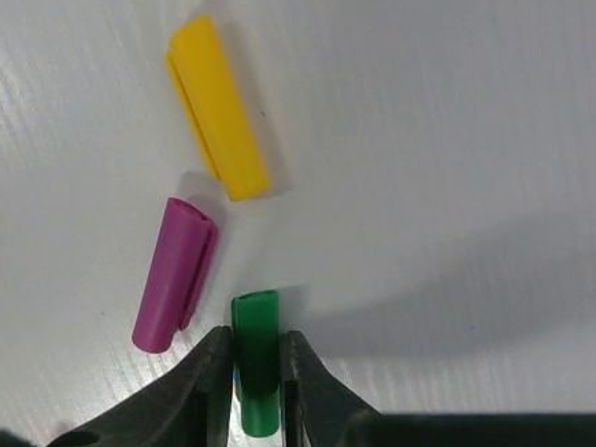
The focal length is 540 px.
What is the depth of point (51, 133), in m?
0.137
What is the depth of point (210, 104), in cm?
12.5
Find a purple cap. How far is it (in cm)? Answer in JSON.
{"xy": [174, 272], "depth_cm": 13.8}
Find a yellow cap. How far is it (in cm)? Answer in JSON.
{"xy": [218, 107], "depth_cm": 12.5}
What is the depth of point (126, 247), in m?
0.145
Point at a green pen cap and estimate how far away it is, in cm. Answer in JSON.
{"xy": [258, 318], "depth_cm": 14.4}
